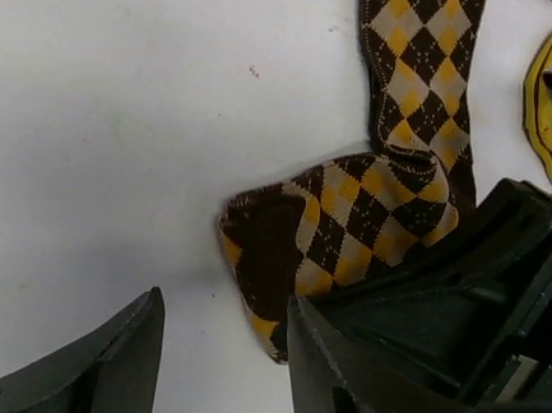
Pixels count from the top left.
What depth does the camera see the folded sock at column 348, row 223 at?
24.3 centimetres
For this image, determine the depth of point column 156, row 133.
19.2 centimetres
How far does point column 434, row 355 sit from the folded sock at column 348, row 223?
7.1 centimetres
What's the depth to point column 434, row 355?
20.5 centimetres
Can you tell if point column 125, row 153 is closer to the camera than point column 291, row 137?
yes
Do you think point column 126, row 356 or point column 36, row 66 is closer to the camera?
point column 126, row 356
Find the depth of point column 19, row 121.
16.3 centimetres
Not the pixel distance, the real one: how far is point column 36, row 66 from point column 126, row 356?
11.2 centimetres
